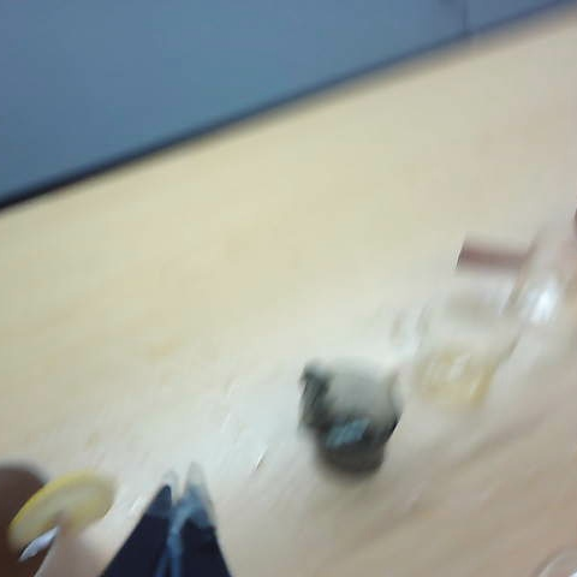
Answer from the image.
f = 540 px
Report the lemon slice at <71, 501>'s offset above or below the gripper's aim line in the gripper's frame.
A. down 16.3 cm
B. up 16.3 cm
A.
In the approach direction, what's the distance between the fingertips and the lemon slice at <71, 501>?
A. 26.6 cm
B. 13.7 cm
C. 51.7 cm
B.
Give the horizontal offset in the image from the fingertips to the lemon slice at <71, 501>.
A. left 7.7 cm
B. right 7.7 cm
A.
